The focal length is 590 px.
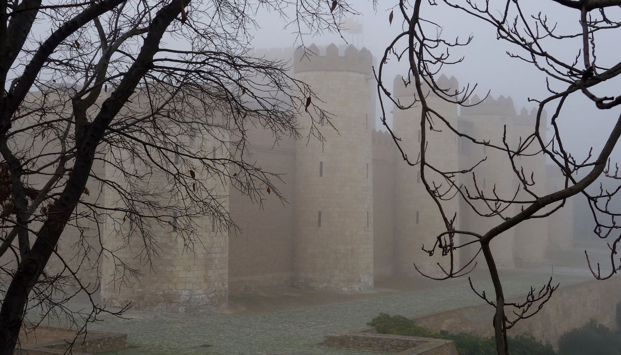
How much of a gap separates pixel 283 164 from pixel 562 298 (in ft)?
40.0

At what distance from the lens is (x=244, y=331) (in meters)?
13.8

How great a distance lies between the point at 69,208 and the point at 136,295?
12.5 meters

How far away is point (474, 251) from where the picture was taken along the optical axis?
33.6 metres

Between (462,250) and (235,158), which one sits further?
(462,250)

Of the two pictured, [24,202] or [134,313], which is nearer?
[24,202]

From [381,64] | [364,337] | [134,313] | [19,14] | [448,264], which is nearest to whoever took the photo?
[381,64]

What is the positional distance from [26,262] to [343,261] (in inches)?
705

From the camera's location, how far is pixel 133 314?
15.9 m

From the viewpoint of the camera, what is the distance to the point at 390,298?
67.9 ft

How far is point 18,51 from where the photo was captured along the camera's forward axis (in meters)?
4.82

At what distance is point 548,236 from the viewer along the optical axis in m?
47.3

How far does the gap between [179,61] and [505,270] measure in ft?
102

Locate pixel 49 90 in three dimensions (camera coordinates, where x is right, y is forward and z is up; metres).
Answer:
(-3.05, 6.77, 1.02)

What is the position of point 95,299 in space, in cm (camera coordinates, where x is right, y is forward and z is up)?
(-651, 1768, -369)

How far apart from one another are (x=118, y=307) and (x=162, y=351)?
584 cm

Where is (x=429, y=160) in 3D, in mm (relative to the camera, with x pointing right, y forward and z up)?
(5530, 27322, 786)

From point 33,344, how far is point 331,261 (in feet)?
43.4

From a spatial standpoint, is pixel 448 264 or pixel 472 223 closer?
pixel 448 264

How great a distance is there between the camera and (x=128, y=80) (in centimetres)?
524

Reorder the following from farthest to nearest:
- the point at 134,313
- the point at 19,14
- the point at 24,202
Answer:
the point at 134,313
the point at 24,202
the point at 19,14

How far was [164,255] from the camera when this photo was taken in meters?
16.6

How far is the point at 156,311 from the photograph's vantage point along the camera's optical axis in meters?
16.3
